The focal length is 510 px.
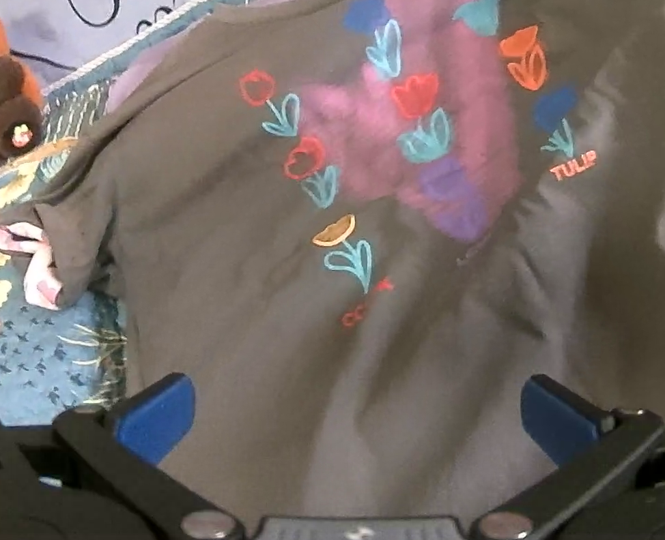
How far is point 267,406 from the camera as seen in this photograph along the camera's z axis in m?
0.269

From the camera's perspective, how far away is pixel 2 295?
411mm

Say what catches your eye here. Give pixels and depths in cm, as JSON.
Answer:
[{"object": "grey tulip-print T-shirt", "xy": [447, 218], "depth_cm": 28.6}]

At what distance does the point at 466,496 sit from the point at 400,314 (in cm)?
10.1

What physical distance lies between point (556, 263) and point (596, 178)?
2.05 inches

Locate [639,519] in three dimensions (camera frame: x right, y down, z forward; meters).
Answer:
(0.041, 0.035, 0.054)

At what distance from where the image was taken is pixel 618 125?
237mm

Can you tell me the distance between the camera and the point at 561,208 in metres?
0.248

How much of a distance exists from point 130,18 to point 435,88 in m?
0.485

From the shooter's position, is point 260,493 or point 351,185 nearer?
point 260,493

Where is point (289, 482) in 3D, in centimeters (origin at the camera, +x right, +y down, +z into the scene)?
(-2.2, 10.5, 23.7)

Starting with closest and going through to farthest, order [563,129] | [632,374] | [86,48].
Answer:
1. [632,374]
2. [563,129]
3. [86,48]

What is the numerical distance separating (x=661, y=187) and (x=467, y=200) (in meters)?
0.111

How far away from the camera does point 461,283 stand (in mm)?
259

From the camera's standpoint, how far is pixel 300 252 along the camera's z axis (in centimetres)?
31.2

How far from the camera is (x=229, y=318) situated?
30.6 cm

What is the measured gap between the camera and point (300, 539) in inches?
2.32

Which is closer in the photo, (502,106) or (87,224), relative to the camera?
(502,106)
